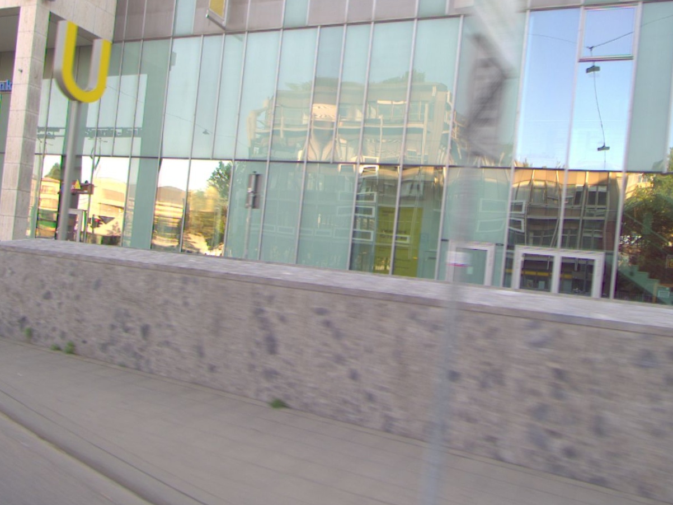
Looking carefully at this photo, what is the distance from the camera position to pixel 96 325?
6.45m

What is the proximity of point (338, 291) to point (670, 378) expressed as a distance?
2786 millimetres

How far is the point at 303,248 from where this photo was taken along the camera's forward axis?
62.1 feet

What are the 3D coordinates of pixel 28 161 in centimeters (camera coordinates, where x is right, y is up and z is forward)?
(-1096, 309, 2060)

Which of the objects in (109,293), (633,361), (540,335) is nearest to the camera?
(633,361)

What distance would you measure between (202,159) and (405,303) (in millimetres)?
17483

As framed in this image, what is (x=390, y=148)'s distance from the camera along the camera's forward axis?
1776 centimetres

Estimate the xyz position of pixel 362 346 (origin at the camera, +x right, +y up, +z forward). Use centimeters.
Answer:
(24, -83, 500)

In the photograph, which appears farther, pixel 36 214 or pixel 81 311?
pixel 36 214

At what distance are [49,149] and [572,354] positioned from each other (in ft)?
83.2

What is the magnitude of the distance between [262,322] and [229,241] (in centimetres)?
1516

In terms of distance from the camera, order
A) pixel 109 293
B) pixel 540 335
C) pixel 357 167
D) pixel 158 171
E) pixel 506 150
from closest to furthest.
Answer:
1. pixel 506 150
2. pixel 540 335
3. pixel 109 293
4. pixel 357 167
5. pixel 158 171

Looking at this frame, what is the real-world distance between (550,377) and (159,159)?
792 inches

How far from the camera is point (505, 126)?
3337 mm

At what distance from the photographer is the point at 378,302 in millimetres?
4936

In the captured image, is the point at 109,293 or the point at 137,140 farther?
the point at 137,140

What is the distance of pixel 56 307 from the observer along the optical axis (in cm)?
672

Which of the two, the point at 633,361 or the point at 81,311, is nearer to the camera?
the point at 633,361

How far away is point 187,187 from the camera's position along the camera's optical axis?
2127 centimetres

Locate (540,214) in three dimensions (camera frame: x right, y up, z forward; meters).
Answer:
(20.05, 3.59, 53.10)

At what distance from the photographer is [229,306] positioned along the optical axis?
18.5ft

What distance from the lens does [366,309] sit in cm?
497

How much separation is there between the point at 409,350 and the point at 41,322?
15.1 feet
